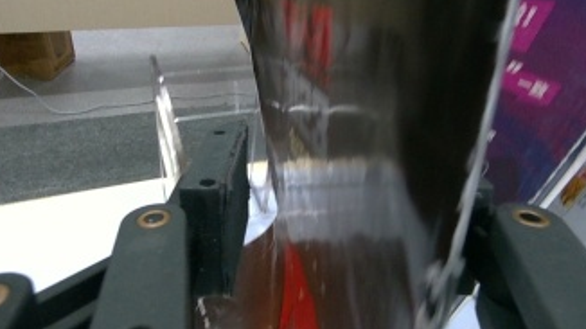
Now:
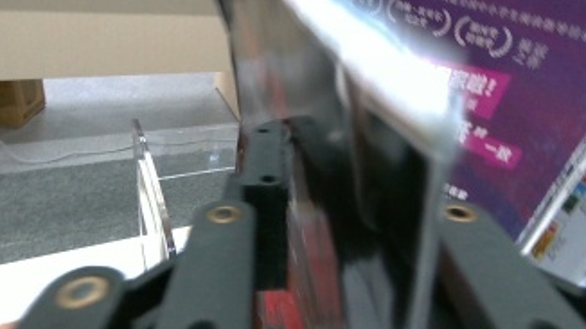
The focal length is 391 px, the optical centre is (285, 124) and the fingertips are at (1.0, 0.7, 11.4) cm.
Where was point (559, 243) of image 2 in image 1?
out of view
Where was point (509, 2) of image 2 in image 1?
out of view
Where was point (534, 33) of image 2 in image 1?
out of view
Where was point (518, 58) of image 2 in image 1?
out of view
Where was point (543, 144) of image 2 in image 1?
[585, 77]
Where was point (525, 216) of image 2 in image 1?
[558, 157]
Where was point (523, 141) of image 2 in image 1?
[562, 74]
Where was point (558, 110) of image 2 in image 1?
out of view
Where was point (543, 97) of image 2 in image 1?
out of view
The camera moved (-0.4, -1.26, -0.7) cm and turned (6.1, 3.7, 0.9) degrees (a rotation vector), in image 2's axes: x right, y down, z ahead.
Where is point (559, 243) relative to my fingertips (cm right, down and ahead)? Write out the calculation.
Same point in image 1: out of view, so can't triangulate
Estimated depth ≈ 23.1 cm
Right of the camera ≈ 16.4 cm
Down from the camera ≈ 7.1 cm
From the fingertips = (right, down, depth) - fingertips = (16.4, 7.1, 23.1) - (1.0, 0.7, 11.4) = (15.4, 6.4, 11.7) cm
Between the fingers? no
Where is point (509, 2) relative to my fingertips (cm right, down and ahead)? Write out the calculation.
Same point in image 1: out of view, so can't triangulate
Estimated depth ≈ 18.0 cm
Right of the camera = (x - centre x) * depth / focal length = (509 - 285) * 18.0 / 391 = 10.3 cm
Down from the camera = (y - centre y) * depth / focal length = (2 - 124) * 18.0 / 391 = -5.6 cm
From the fingertips = (right, down, depth) - fingertips = (10.3, -5.6, 18.0) - (1.0, 0.7, 11.4) = (9.3, -6.3, 6.6) cm
Between the fingers? no
